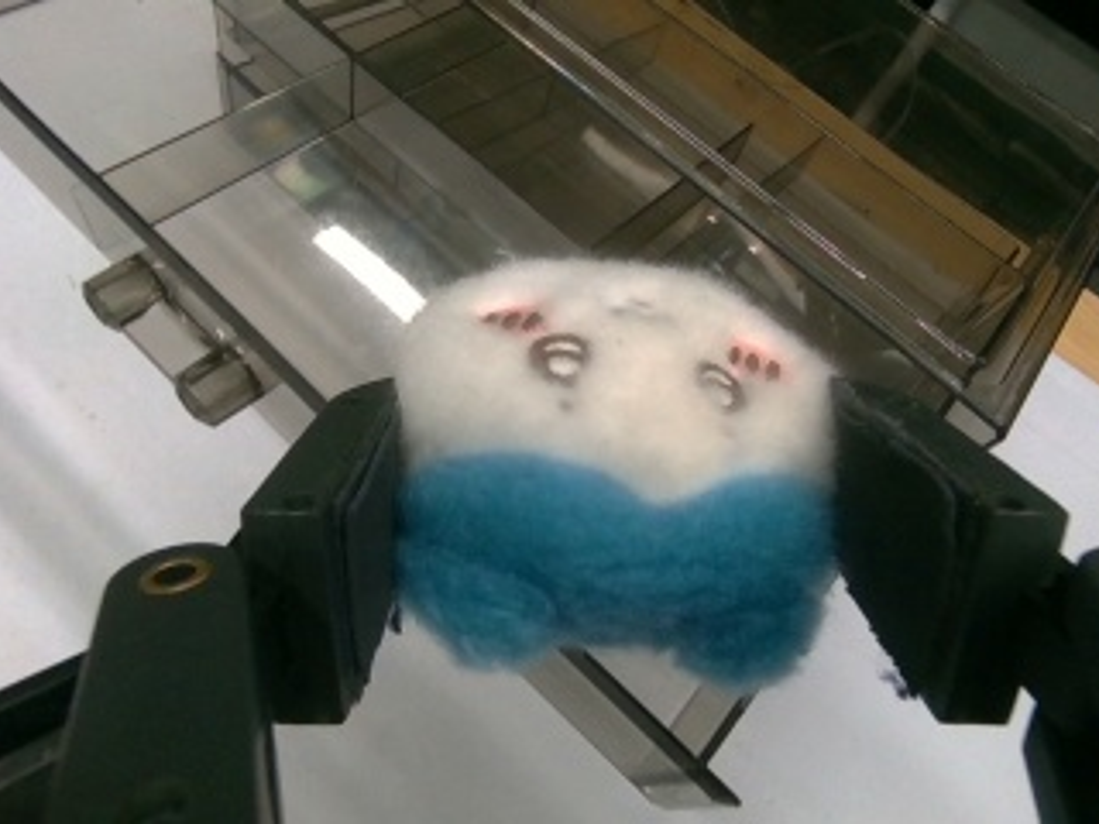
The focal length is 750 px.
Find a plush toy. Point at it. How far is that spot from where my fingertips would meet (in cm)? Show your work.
Where the fingertips would meet: at (617, 455), depth ≈ 11.2 cm
Plush toy: at (616, 437), depth ≈ 7.5 cm
Forward = object depth − fingertip depth = 7.5 − 11.2 = -3.7 cm
Right of the fingertips ≈ -0.3 cm
Down from the fingertips ≈ -0.4 cm
Distance = √(forward² + right² + down²) = √((-3.7)² + (-0.3)² + (-0.4)²) = 3.7 cm
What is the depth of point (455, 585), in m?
0.073
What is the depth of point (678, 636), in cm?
7.5
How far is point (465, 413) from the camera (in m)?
0.080
